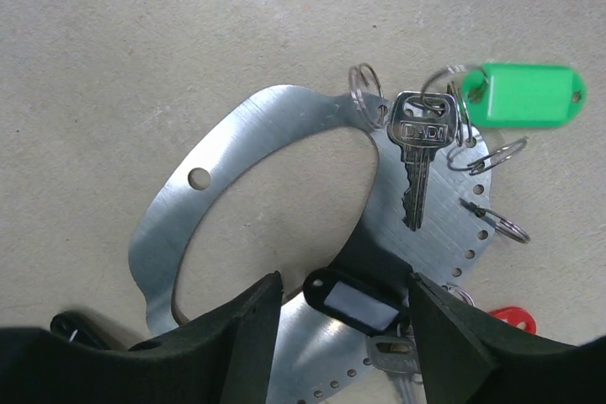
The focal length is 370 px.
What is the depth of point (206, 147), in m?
0.140
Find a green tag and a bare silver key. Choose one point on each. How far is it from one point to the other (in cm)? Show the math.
Green tag: pixel (528, 96), depth: about 12.8 cm
Bare silver key: pixel (421, 128), depth: about 13.9 cm
Offset across the image: about 3.7 cm
Depth offset = 13.9 - 12.8 = 1.1 cm
Straight-line distance = sqrt(offset across the image^2 + depth offset^2) = sqrt(3.7^2 + 1.1^2) = 3.9 cm
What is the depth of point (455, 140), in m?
0.140
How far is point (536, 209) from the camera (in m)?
0.149
